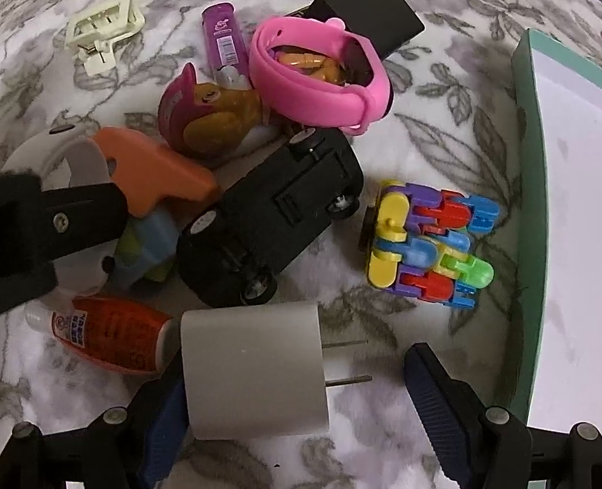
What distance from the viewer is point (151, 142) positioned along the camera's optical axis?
0.127 metres

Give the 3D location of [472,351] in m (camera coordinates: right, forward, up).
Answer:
(0.067, 0.116, -0.041)

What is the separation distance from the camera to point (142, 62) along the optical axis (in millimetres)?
170

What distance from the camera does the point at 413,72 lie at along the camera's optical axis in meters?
0.161

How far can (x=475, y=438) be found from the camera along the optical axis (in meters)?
0.063

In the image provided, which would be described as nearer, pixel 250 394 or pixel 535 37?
pixel 250 394

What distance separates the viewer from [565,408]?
4.05 inches

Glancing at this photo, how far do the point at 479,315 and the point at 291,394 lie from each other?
3.22 inches

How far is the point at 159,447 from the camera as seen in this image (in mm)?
68

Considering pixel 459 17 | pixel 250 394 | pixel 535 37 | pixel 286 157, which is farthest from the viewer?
pixel 459 17

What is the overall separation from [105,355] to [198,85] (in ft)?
0.358

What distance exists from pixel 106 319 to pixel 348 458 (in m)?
0.100

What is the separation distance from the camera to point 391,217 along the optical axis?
10.3 cm

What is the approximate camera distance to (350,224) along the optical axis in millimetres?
134

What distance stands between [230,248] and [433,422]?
0.267 feet

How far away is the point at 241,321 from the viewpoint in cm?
9.6

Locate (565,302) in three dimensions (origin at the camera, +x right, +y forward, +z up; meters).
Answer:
(0.119, 0.118, -0.025)

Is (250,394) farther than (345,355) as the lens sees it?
No

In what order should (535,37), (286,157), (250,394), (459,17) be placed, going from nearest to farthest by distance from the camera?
(250,394) → (286,157) → (535,37) → (459,17)

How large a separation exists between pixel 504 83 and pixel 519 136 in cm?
4.0

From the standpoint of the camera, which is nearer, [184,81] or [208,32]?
[184,81]

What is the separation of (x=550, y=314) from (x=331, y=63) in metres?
0.146

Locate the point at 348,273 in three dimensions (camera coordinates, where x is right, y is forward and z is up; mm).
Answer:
(18, 127, -11)
